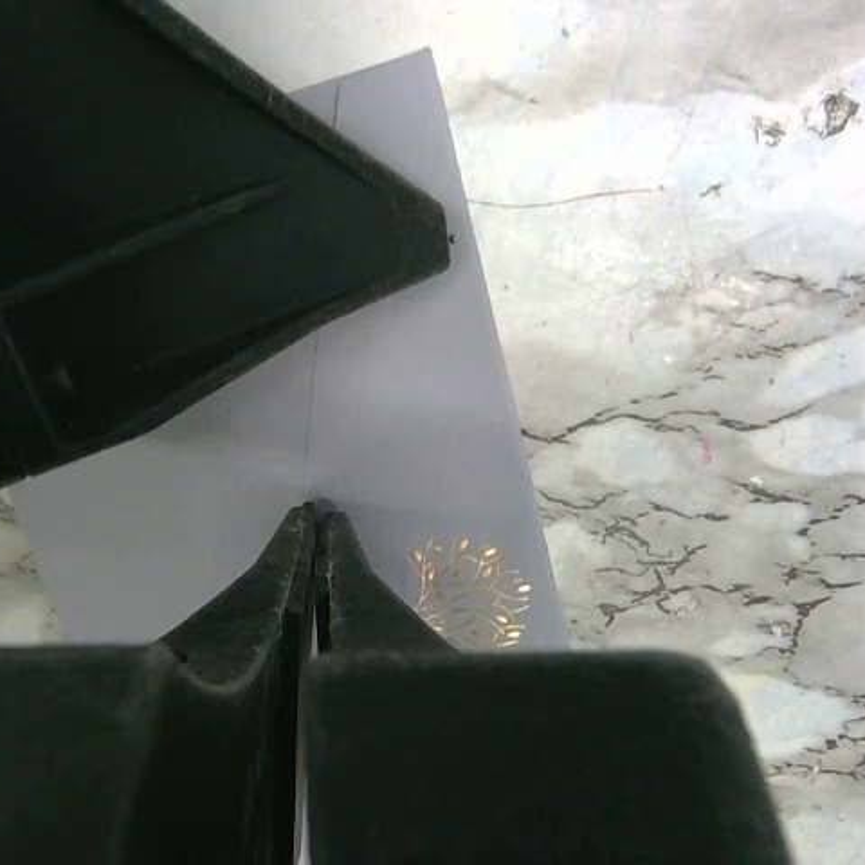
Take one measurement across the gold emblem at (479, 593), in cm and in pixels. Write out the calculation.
Real size ≈ 2.4 cm
Edges: (418, 593), (530, 593)
Size in pixels = 530 - 418 = 112 px
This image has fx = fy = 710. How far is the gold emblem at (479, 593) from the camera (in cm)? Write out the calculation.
Distance = focal length × real size / size in pixels = 710 × 2.4 / 112 = 15.2 cm
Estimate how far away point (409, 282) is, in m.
0.128
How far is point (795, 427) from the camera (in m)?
0.144
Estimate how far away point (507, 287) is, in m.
0.140
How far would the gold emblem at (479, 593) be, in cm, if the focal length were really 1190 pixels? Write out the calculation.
Distance = focal length × real size / size in pixels = 1190 × 2.4 / 112 = 25.5 cm
